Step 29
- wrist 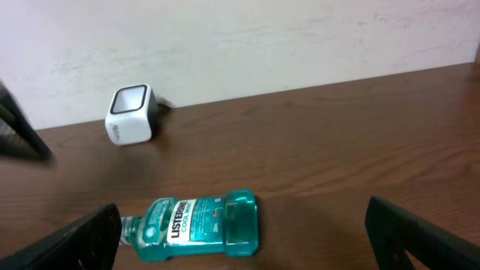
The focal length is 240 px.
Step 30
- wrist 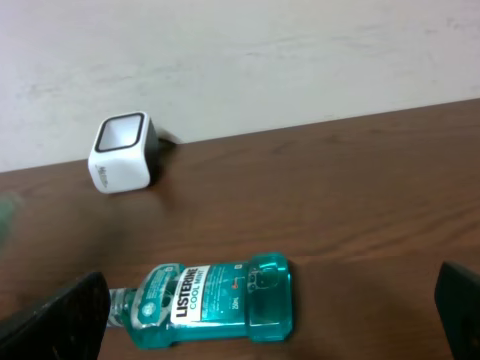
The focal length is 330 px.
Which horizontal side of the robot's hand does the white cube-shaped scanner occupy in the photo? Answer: left
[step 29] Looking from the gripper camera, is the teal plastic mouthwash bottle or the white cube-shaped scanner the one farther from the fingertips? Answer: white cube-shaped scanner
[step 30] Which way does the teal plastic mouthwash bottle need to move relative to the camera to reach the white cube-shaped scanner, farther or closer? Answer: farther
